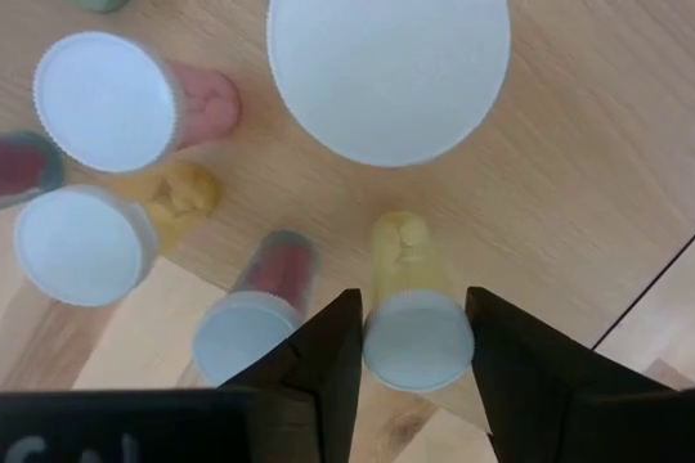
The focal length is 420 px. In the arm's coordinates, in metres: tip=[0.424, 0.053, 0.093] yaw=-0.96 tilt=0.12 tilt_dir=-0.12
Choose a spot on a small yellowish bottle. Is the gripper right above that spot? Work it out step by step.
Small yellowish bottle: pixel (409, 257)
Spot straight below the gripper: (413, 308)
Offset right in the image ≈ 0.001 m
Offset up in the image ≈ 0.010 m
Image right, in the arm's axes = (cos(yaw), sin(yaw)) = (cos(-0.96), sin(-0.96)) = (0.574, -0.819)
Image up, in the arm's axes = (-sin(yaw), cos(yaw)) = (0.819, 0.574)
Move = offset right · image right + offset up · image up = 0.001 · (0.574, -0.819) + 0.010 · (0.819, 0.574) = (0.009, 0.005) m
Target = tip + move = (0.424, 0.053) + (0.009, 0.005) = (0.433, 0.058) m
Distance to move = √(0.009² + 0.005²) = 0.010 m
Lined up (within 0.02 m)? 0.010 < 0.02, so yes
